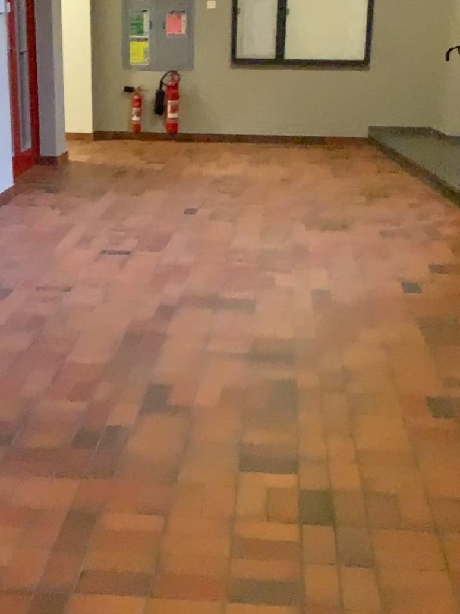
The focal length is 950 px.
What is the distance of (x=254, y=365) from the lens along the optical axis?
4.10 m

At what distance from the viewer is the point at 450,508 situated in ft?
9.77

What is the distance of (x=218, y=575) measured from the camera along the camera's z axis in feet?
8.60

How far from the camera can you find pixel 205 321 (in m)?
4.63

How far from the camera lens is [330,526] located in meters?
2.87

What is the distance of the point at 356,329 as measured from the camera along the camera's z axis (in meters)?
4.54

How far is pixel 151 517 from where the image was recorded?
2900mm

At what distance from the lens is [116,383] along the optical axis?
3879 millimetres

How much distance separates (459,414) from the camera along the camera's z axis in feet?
11.9
